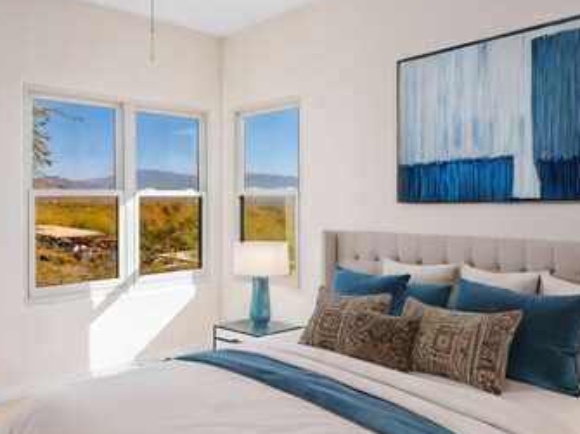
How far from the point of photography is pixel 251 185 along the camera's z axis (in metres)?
4.68

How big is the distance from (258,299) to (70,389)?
1.89 m

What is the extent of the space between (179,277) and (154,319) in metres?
0.40

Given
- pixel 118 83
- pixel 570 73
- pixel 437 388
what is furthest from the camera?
pixel 118 83

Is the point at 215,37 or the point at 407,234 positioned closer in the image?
the point at 407,234

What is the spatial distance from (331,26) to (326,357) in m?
2.32

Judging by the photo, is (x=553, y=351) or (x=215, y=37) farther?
(x=215, y=37)

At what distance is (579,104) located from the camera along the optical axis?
2.84m

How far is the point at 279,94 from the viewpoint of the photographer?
14.0ft

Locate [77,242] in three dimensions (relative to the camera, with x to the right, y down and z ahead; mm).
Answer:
(-1539, 189, 3905)

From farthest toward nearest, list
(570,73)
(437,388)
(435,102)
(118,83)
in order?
(118,83)
(435,102)
(570,73)
(437,388)

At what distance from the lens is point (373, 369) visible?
2442mm

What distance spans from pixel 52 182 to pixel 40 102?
1.84ft

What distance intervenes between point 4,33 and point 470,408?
10.8 feet

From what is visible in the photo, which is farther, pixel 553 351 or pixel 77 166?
pixel 77 166

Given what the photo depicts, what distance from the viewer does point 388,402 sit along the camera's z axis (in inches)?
83.3

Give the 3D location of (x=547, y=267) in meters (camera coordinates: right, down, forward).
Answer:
(1.19, 0.23, 2.92)

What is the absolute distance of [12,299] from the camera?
3.48 metres

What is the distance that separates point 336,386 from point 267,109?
2729mm

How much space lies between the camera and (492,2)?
10.2ft

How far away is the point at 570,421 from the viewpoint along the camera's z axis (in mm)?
2207

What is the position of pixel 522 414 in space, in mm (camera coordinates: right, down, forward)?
(745, 645, 2048)

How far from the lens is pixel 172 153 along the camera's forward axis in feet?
14.9
